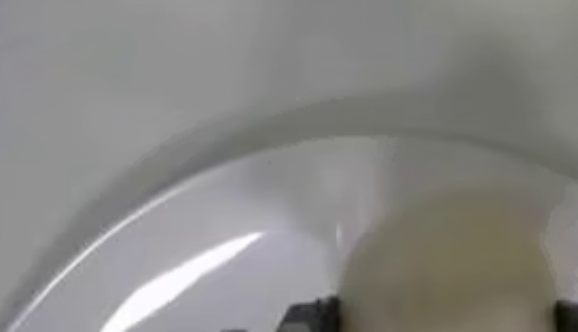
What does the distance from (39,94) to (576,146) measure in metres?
0.219

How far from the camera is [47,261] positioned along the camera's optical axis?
0.961ft

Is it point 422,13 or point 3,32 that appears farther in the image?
point 3,32

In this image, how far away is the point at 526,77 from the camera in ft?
0.886

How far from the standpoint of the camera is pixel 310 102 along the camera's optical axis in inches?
11.15

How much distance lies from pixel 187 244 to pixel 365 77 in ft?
0.311

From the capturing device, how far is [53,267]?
29.2 centimetres

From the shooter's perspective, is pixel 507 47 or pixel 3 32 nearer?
pixel 507 47

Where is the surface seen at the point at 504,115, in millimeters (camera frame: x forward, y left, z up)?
(269, -87, 21)

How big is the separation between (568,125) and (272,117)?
12.0cm

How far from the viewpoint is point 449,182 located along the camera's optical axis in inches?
9.75

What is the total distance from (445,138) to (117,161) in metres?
0.132

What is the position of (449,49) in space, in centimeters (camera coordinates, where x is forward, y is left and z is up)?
(27.7, -6.6, 4.8)

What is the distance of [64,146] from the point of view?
29.8 cm

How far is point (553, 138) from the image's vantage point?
0.265m

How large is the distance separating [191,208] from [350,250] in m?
0.060

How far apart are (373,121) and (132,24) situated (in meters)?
0.108

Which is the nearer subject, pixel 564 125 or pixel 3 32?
pixel 564 125

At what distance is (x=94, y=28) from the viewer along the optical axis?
0.303 meters

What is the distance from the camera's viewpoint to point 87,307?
26.5cm

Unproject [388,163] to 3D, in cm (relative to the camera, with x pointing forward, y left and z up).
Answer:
(25.2, -3.7, 0.1)
